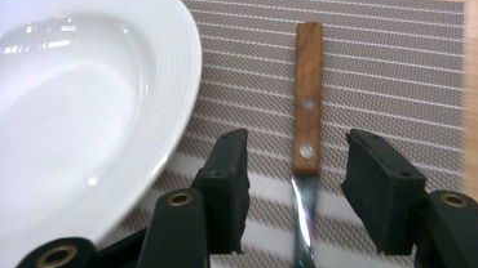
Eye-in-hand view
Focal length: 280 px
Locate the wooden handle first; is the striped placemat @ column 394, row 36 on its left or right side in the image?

Right

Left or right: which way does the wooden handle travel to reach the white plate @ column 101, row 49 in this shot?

Left

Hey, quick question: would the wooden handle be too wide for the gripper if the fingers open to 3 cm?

No

